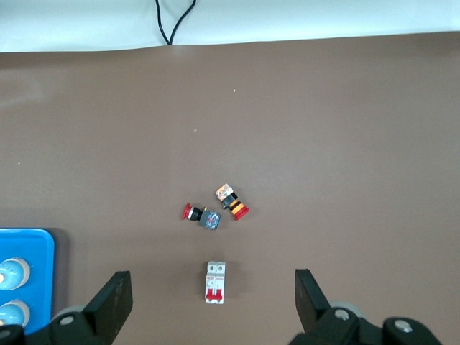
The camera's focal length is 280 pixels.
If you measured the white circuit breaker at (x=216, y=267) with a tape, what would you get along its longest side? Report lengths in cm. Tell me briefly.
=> About 7.8 cm.
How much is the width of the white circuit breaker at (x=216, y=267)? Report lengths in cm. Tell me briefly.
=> Around 3.5 cm across.
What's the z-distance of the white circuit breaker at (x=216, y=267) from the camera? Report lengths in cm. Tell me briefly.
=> 56.3 cm.
